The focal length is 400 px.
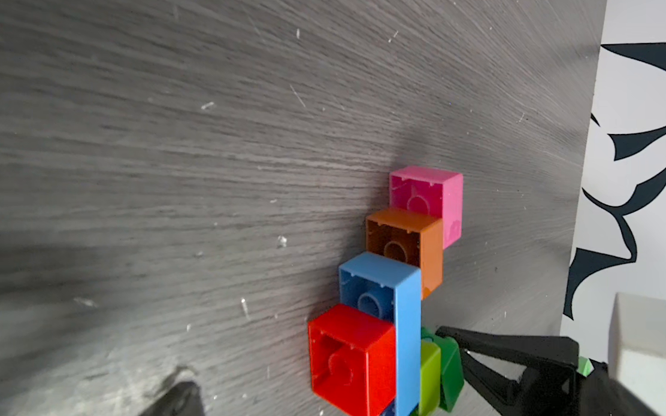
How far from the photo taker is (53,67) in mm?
97

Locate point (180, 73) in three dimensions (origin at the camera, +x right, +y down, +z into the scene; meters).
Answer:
(-0.041, -0.036, 0.117)

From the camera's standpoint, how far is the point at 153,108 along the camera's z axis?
4.47 inches

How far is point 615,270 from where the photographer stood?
1.952 ft

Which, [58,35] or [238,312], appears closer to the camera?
[58,35]

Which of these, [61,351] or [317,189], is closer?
[61,351]

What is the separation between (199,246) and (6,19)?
2.67 inches

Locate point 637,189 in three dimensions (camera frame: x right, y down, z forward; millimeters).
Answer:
(482, -27, 574)

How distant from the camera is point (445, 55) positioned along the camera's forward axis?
8.70 inches

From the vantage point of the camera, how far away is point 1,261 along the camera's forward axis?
0.098 metres

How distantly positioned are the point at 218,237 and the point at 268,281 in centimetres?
2.8

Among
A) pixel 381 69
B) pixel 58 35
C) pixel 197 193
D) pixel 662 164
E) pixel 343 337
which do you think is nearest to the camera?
pixel 58 35

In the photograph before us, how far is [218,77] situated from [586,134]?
2.053ft

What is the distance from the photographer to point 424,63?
0.205 m

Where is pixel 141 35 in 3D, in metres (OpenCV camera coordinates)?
(-0.048, -0.042, 0.108)

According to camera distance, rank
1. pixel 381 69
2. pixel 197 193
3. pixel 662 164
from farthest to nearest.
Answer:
1. pixel 662 164
2. pixel 381 69
3. pixel 197 193

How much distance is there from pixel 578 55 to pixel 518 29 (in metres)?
0.242

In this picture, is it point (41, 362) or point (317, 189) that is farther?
point (317, 189)

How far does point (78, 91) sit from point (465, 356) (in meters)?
0.221

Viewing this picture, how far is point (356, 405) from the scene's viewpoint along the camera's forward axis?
0.159 m

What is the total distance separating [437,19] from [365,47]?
0.066 m

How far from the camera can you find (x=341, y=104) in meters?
0.165

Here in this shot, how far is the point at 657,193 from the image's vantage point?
0.557 m
